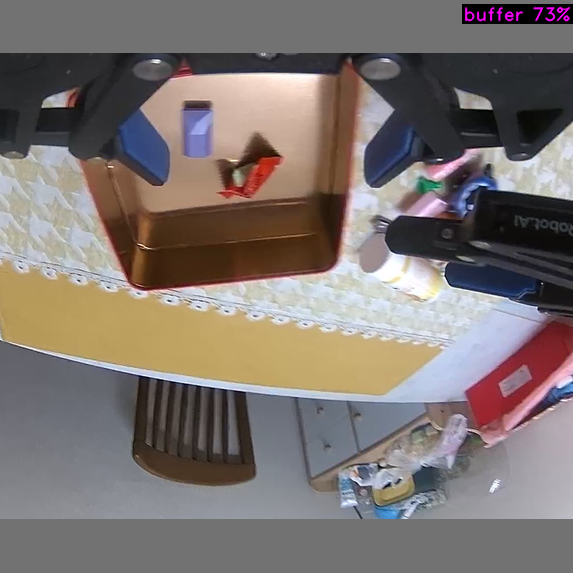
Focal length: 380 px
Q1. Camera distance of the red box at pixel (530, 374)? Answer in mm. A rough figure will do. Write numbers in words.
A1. Six hundred sixty-three millimetres

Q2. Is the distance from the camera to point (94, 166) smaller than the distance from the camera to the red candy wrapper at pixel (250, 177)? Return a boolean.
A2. True

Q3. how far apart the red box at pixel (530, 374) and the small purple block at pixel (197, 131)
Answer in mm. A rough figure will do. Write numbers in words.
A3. Seven hundred sixty millimetres

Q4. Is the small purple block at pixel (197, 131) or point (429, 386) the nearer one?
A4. The small purple block at pixel (197, 131)

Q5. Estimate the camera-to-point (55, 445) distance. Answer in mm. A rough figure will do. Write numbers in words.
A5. Nine hundred seventeen millimetres

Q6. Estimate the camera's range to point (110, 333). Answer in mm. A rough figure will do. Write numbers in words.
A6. Four hundred forty-eight millimetres

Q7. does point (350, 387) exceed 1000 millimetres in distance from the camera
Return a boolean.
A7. False

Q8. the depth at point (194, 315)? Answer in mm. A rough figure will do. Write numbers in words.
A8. Four hundred forty-three millimetres

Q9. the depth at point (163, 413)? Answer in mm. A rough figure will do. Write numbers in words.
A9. One thousand seventy millimetres

